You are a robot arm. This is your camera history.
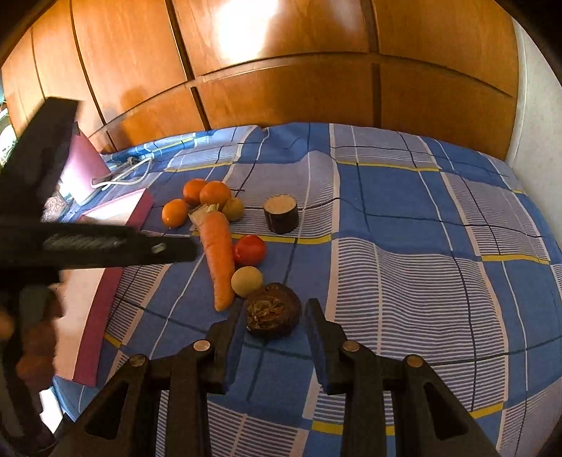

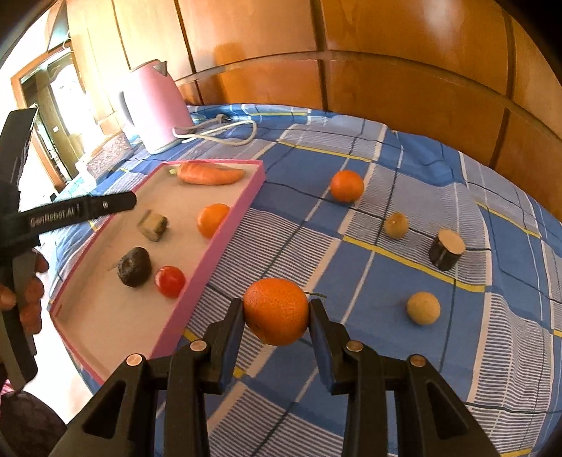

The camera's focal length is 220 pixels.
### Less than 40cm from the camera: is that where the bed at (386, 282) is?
Yes.

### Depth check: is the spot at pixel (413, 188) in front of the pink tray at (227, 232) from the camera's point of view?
No.

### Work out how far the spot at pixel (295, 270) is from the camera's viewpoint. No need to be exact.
Approximately 19cm.

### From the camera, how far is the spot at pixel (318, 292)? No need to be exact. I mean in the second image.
Approximately 17cm.

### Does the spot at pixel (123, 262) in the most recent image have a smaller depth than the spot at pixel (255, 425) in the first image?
No.

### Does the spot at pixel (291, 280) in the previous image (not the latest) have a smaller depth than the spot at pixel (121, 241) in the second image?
Yes.

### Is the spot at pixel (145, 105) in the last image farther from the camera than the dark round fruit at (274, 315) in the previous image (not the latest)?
Yes.

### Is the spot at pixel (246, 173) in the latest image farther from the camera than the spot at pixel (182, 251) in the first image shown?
Yes.

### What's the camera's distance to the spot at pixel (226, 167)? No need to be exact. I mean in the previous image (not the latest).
Approximately 35cm.

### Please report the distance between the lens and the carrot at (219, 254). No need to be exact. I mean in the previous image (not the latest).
Approximately 19cm.

